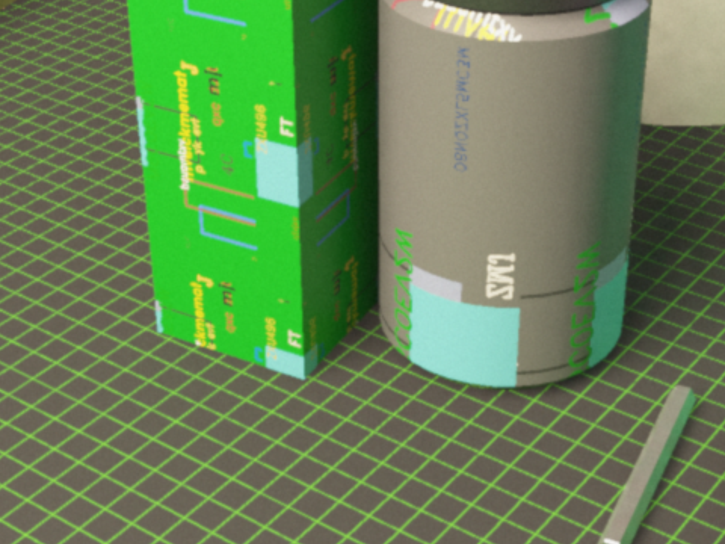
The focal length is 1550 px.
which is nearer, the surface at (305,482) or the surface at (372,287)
Closer: the surface at (305,482)
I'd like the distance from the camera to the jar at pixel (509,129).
44.0 centimetres or so.
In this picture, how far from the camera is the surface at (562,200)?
Close to 45.5 centimetres.
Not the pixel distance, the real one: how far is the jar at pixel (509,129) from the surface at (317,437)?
About 11.3 centimetres.
